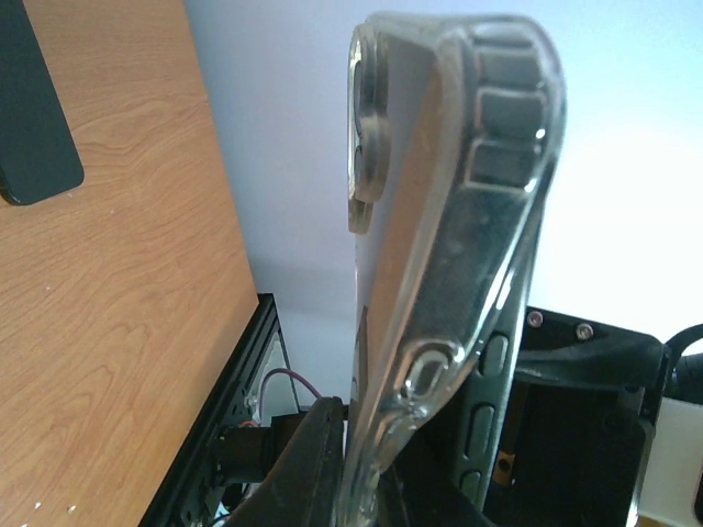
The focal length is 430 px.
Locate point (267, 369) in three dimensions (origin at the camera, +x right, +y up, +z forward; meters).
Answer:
(-0.135, -0.175, 0.718)

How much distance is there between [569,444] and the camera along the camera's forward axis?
181 mm

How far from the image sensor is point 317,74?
60.9 centimetres

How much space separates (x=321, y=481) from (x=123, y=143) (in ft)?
1.39

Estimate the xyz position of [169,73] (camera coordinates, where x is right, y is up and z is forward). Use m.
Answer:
(-0.206, 0.221, 0.491)

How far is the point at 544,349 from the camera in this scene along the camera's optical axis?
17.8cm

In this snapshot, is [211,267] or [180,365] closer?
[180,365]

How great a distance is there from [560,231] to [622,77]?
0.748ft

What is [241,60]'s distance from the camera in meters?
0.61

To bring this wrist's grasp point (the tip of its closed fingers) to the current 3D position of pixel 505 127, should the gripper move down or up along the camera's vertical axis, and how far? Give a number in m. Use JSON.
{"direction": "up", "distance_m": 0.048}

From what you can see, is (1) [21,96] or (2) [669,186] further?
(2) [669,186]

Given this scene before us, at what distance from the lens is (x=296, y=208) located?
0.70 metres

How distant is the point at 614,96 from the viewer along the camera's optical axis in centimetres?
58.5

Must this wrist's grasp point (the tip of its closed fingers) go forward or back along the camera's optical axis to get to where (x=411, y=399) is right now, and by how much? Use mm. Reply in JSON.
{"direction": "back", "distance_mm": 43}

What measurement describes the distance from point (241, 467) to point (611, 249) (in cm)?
63.4

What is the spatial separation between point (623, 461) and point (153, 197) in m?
0.44

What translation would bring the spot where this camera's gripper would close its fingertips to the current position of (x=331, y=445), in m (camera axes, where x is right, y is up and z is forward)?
(-0.004, 0.005, -0.024)

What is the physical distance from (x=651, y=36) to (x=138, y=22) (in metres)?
0.62

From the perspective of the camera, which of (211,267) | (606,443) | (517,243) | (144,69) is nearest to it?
(517,243)

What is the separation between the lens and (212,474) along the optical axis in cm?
48.9

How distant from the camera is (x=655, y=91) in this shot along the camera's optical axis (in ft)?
1.90

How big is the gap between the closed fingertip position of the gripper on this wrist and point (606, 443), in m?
0.14

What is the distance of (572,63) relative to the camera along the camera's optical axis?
572mm

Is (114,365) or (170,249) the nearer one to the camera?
(114,365)

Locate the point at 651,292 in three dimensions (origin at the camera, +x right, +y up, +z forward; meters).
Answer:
(0.508, -0.047, 0.711)

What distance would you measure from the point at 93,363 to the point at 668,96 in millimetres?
749

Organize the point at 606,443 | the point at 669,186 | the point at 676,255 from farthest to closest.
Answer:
the point at 676,255, the point at 669,186, the point at 606,443
